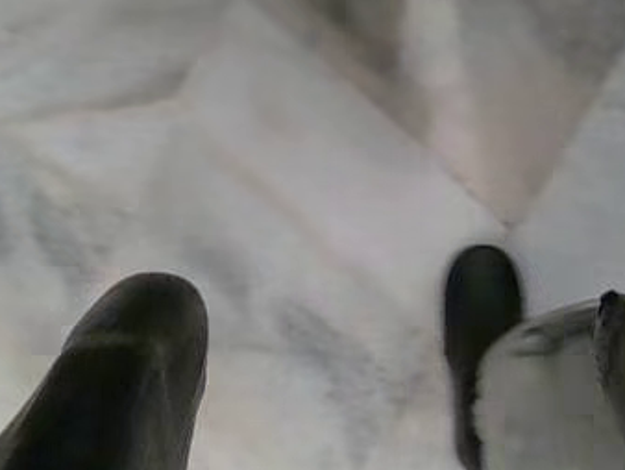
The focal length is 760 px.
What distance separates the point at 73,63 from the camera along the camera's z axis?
685mm

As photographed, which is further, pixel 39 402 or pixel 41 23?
pixel 41 23

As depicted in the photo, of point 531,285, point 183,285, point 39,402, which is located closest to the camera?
point 39,402

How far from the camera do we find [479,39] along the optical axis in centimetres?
65.0

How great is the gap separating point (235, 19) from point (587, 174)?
1.110 ft

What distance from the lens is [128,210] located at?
67.6cm

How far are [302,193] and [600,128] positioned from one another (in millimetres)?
264

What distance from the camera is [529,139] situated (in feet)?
2.108

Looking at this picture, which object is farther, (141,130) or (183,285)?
(141,130)

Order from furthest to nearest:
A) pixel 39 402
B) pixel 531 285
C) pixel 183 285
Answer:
1. pixel 531 285
2. pixel 183 285
3. pixel 39 402

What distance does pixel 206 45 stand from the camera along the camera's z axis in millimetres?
675

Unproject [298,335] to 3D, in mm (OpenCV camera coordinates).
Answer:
(-11, 89, 657)

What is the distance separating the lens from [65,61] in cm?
68.6

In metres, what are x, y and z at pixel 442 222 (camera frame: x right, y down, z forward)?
(0.114, -0.010, 0.648)

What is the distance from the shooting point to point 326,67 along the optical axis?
663 mm

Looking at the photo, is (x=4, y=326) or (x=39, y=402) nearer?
(x=39, y=402)

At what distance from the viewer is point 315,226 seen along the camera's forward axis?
66.0 cm

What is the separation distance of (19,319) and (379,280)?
1.073 ft

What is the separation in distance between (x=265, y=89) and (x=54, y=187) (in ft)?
0.691

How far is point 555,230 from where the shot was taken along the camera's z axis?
63.7 centimetres

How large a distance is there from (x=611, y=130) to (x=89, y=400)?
0.641 meters

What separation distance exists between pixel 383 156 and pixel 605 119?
194 millimetres

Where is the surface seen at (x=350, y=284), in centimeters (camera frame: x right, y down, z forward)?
(3.4, 4.3, 65.5)
